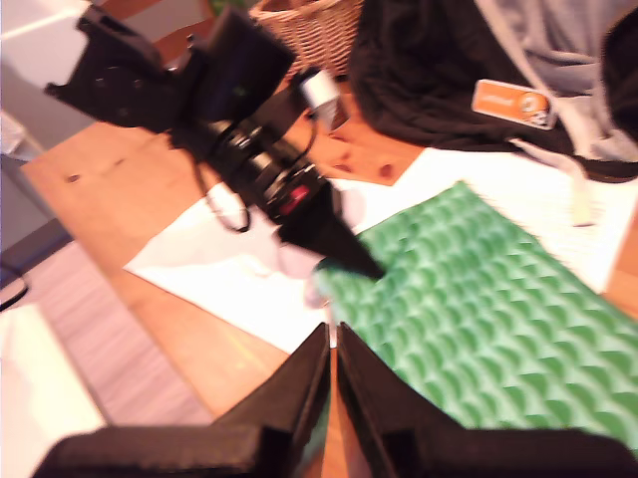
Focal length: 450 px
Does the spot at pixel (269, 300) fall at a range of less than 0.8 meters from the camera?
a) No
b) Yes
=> b)
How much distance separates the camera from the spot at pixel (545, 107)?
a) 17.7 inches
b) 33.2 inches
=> a)
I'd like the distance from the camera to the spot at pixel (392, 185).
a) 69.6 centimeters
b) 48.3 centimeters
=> b)
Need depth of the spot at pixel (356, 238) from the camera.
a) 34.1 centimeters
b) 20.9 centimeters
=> a)
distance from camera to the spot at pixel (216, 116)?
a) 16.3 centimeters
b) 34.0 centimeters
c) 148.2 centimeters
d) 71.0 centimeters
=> b)
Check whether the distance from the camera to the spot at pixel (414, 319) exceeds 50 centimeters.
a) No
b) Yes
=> a)
